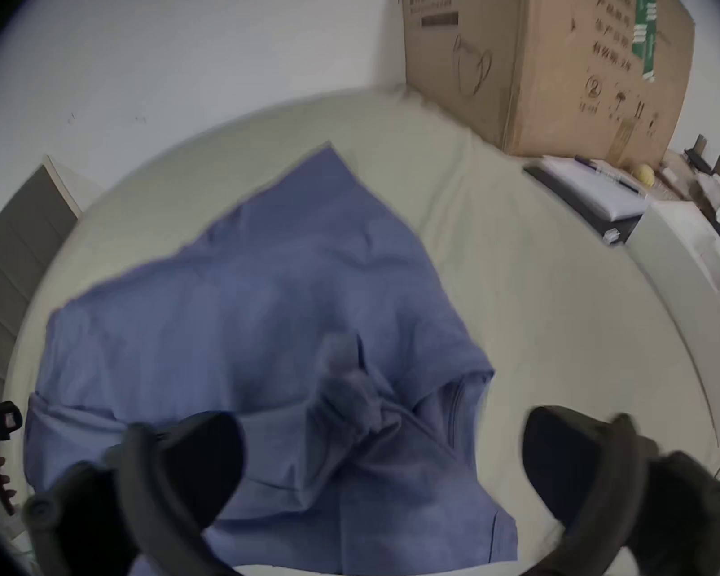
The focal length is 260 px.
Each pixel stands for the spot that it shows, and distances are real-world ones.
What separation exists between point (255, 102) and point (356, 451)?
0.933 meters

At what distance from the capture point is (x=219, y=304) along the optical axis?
0.183 metres

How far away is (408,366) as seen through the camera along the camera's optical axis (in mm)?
162

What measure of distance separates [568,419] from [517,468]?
5.3 cm

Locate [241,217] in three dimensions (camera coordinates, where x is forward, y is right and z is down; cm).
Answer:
(24.8, -12.7, -7.4)

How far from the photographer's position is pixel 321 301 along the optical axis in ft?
0.565

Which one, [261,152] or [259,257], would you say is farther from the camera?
[261,152]

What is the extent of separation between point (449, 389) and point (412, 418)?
4.4 centimetres

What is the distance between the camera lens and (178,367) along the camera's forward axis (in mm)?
154

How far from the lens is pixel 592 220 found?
19.8cm

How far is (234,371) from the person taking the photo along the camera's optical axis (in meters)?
0.151

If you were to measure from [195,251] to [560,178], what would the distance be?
1.452ft

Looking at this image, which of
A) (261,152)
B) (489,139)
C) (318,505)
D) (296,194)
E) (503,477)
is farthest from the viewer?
(261,152)

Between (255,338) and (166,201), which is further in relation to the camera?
(166,201)

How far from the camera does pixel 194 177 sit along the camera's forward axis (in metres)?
0.377

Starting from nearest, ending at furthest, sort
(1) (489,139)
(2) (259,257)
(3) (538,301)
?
(3) (538,301), (2) (259,257), (1) (489,139)

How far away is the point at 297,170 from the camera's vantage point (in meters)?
0.287

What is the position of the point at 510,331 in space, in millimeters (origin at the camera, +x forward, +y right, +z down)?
(148, 99, 29)

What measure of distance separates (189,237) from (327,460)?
0.907 feet

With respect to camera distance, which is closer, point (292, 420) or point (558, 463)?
point (558, 463)

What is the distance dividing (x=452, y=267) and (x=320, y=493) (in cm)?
19.2

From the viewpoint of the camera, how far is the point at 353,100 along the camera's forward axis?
0.535m

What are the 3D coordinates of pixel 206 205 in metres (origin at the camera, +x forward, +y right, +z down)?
(0.295, -0.208, -0.110)
